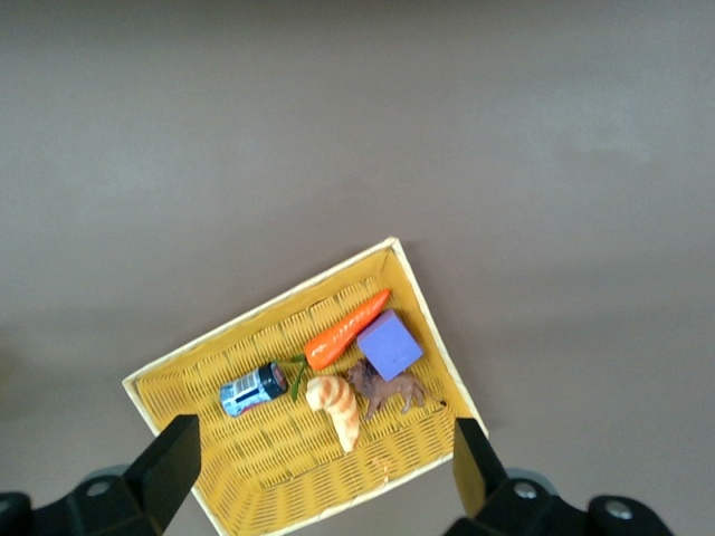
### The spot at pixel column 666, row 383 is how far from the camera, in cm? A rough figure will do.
Approx. 60 centimeters

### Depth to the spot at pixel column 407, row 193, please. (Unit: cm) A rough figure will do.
Approx. 57 centimeters

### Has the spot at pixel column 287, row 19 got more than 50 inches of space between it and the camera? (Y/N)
N

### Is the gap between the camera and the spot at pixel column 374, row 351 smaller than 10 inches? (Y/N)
N

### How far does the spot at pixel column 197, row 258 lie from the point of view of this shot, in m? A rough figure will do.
Approx. 0.58 meters

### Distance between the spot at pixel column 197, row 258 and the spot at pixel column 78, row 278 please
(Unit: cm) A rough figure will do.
Approx. 17 centimeters

